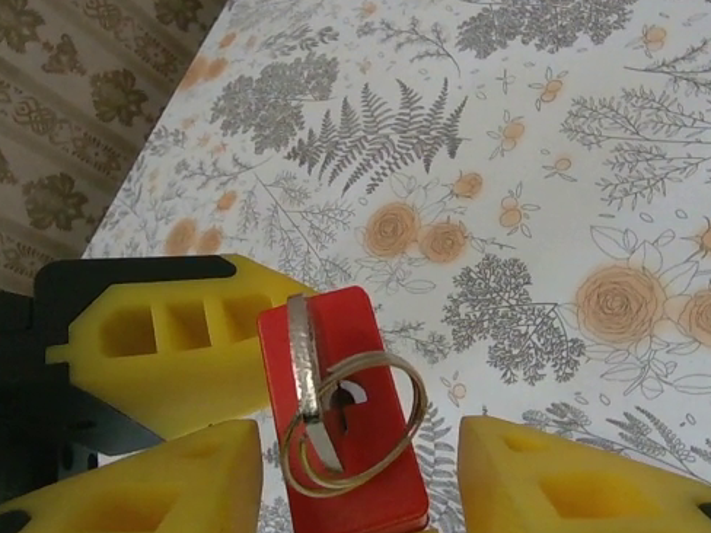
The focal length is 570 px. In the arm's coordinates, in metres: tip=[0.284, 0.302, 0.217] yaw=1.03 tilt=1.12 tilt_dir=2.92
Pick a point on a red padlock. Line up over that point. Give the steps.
Red padlock: pixel (388, 506)
Going straight down, the gripper lands at: (359, 444)
Gap right in the image ≈ 0.007 m
Gap up in the image ≈ -0.010 m
Image right, in the arm's axes = (cos(yaw), sin(yaw)) = (cos(1.03), sin(1.03)) = (0.515, 0.857)
Image up, in the arm's axes = (-sin(yaw), cos(yaw)) = (-0.857, 0.515)
Move = gap right × image right + gap up × image up = 0.007 × (0.515, 0.857) + (-0.010) × (-0.857, 0.515) = (0.012, 0.001) m
Target = tip + move = (0.284, 0.302) + (0.012, 0.001) = (0.296, 0.303) m
Length of the move = √(0.012² + 0.001²) = 0.012 m
Lined up before the move (within 0.02 m)? 0.012 < 0.02, so yes
